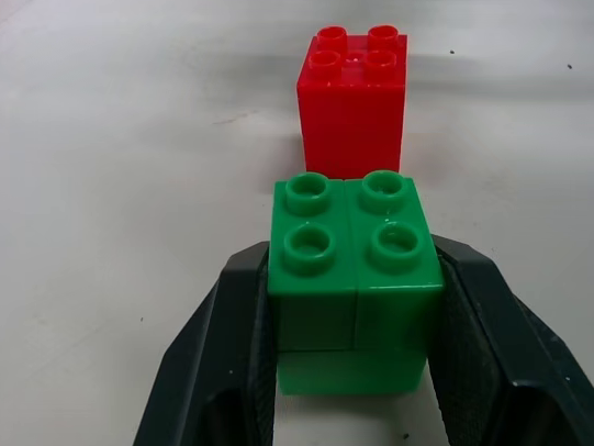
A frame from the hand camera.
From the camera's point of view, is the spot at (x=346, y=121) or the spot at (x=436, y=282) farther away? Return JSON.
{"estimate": "spot at (x=346, y=121)"}
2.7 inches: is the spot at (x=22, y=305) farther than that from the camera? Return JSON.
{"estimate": true}
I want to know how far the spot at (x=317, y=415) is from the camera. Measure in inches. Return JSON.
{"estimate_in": 3.5}
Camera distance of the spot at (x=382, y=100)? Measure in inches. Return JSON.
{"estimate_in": 4.7}
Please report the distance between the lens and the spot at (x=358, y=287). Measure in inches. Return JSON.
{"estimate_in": 2.9}
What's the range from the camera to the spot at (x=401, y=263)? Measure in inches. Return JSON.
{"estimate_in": 3.0}
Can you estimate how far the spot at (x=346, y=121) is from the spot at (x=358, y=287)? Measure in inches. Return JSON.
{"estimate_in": 2.6}
